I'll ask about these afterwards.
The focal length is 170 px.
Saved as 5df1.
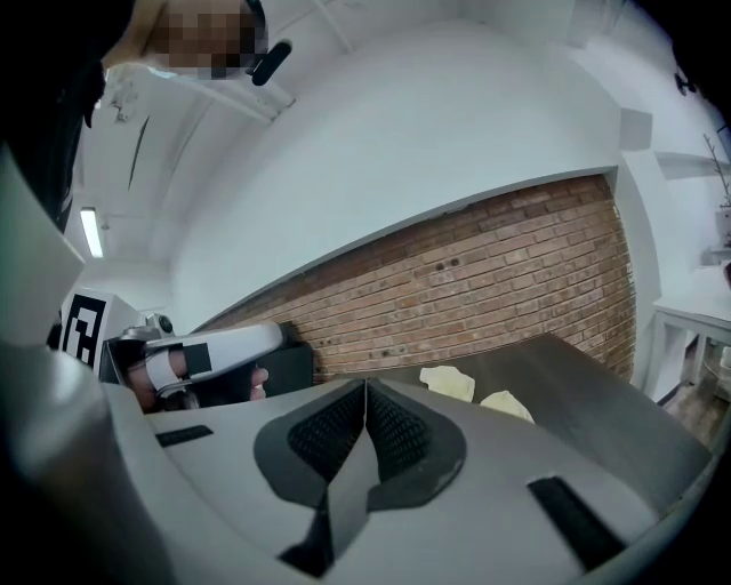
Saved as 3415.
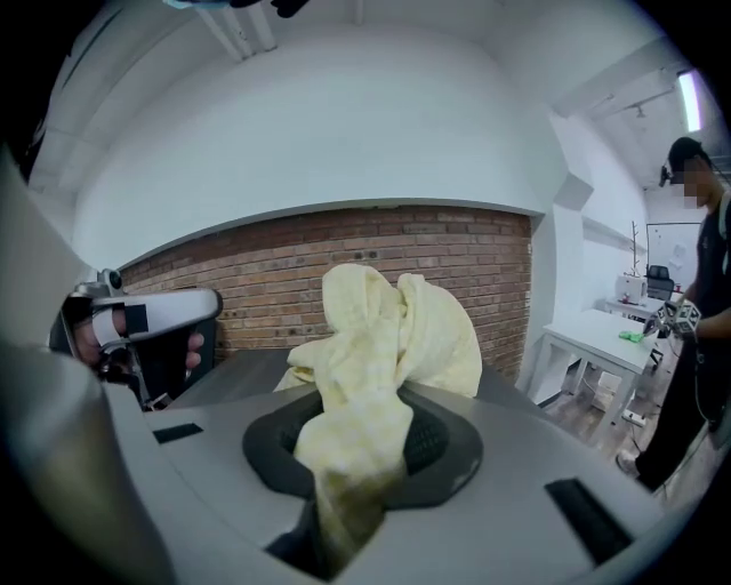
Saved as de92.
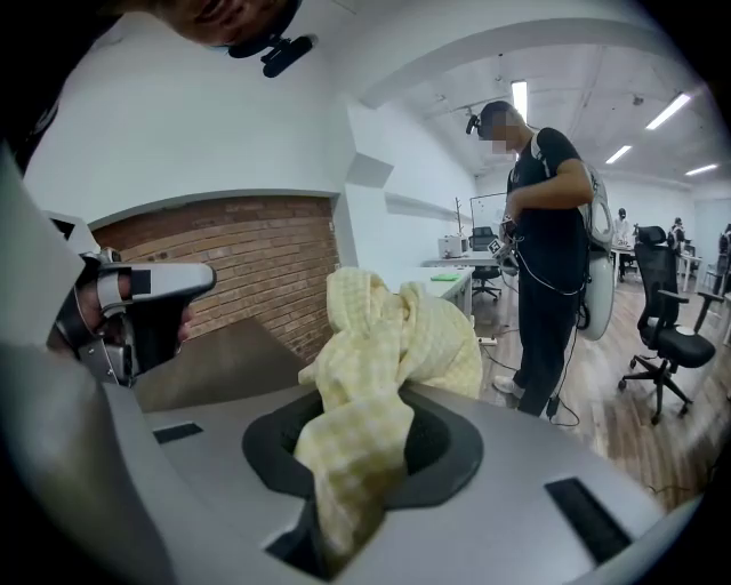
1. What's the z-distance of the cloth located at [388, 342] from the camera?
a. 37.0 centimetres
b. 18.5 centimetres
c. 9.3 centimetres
c
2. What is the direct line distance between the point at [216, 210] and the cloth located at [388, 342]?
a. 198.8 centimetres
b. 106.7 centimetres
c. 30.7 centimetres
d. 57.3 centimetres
b
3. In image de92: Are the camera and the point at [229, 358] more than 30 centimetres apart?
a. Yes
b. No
a
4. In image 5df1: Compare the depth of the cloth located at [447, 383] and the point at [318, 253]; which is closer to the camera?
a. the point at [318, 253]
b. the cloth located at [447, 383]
b
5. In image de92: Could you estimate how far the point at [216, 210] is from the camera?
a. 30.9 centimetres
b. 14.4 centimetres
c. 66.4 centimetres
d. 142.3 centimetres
c
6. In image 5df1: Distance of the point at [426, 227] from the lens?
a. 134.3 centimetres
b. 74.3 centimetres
b
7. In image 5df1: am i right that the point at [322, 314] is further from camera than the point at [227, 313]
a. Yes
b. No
b
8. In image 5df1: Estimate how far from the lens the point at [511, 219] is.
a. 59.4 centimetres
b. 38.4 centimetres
a
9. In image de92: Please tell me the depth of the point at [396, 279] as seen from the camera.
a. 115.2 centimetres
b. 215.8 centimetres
a
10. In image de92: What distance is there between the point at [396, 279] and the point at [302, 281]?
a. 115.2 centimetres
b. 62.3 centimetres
b
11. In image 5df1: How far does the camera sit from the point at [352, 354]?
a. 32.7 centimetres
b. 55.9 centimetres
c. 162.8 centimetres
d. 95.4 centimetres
d
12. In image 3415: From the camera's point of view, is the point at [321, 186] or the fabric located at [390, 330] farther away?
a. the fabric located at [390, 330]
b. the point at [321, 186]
b
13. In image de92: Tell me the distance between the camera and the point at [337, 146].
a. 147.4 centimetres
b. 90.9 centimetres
b
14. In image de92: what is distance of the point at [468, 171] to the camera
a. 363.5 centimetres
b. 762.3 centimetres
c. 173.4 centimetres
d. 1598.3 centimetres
a
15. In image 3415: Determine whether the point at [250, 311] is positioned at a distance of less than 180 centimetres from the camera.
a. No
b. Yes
b
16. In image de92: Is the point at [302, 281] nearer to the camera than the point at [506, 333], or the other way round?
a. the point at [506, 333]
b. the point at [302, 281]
b
